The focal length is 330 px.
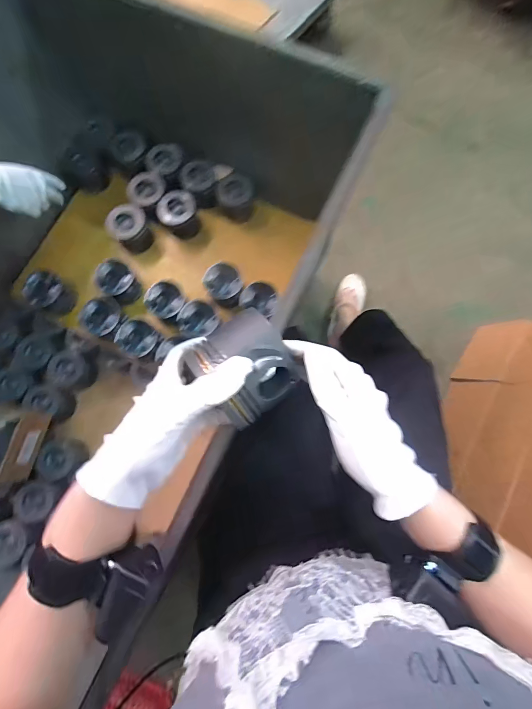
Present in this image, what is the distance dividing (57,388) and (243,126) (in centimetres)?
94.3

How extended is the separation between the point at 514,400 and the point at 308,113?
38.05 inches

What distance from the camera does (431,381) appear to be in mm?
630

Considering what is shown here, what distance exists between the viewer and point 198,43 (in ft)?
3.035

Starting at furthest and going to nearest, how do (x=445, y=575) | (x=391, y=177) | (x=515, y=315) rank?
1. (x=515, y=315)
2. (x=391, y=177)
3. (x=445, y=575)

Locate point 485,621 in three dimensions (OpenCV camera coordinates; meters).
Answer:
(0.190, 0.231, 0.288)

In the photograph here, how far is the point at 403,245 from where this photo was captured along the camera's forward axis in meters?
1.168

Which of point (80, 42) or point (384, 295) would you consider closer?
point (80, 42)

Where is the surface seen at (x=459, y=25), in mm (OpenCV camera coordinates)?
(798, -1356, 1374)

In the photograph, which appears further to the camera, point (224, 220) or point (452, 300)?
point (452, 300)

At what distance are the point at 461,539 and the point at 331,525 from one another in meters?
0.294

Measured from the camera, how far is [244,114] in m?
1.031

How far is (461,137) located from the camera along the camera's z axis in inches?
55.68

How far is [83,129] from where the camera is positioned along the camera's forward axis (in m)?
0.880

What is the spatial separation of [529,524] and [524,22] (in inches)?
72.02

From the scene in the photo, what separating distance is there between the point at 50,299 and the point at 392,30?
1.728m

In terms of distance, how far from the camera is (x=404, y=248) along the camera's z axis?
3.839ft

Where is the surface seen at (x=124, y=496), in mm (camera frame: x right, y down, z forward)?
(-105, 105, 247)

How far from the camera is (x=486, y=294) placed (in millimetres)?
1375

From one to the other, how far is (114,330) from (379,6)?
5.549 ft

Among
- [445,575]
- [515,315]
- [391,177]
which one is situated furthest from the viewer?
[515,315]

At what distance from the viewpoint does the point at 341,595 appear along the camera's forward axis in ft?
0.934

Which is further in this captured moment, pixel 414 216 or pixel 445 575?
pixel 414 216
